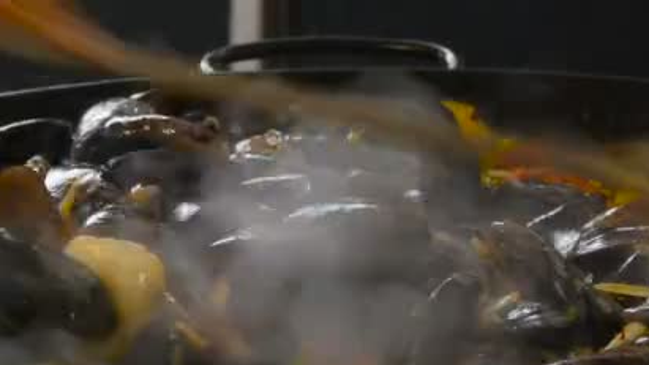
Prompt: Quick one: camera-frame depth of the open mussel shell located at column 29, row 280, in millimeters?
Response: 560mm

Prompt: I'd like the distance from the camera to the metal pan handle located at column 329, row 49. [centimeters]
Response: 80.6cm

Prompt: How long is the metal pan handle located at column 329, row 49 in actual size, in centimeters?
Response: 11.3cm

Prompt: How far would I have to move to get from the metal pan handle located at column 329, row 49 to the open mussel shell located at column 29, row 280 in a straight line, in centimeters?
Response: 28.8cm

